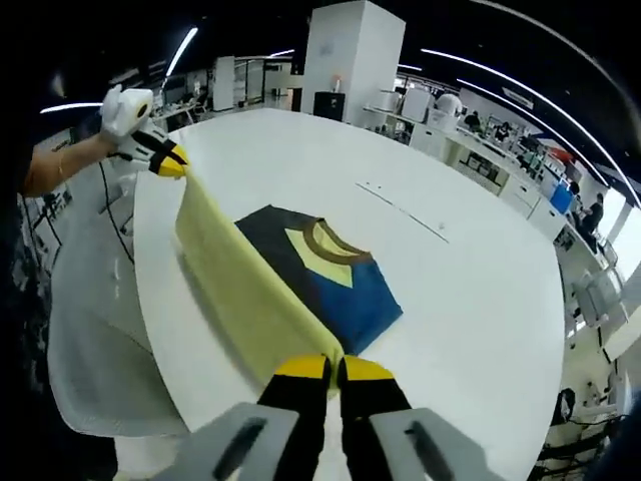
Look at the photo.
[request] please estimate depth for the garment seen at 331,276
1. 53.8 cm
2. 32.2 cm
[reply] 2. 32.2 cm
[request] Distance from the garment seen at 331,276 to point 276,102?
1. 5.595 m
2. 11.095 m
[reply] 1. 5.595 m
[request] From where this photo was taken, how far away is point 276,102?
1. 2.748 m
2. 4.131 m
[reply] 2. 4.131 m
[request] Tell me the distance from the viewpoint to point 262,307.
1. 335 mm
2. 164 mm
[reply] 2. 164 mm
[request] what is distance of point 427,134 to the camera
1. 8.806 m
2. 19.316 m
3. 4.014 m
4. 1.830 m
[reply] 4. 1.830 m
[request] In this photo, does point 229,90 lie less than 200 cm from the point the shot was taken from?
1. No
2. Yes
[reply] 1. No
